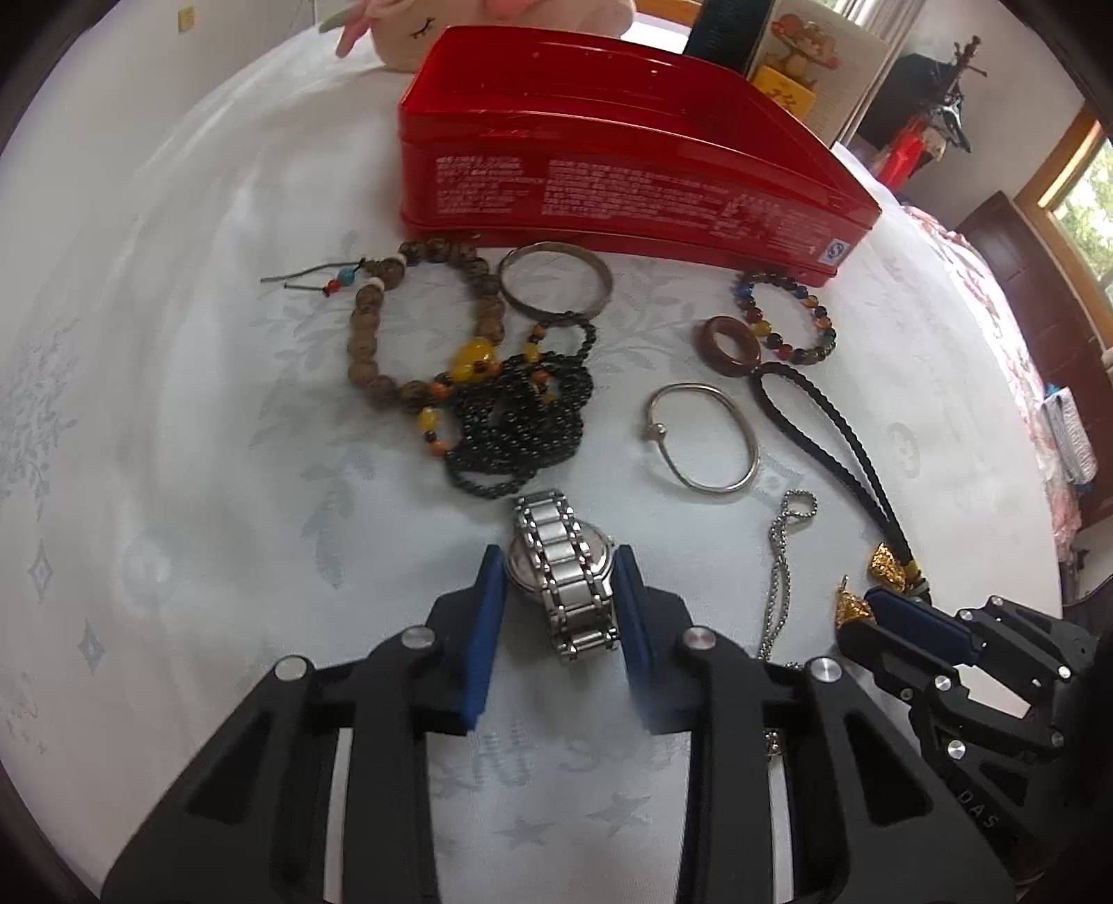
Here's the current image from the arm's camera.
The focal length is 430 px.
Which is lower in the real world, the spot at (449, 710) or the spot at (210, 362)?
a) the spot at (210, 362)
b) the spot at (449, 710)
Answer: a
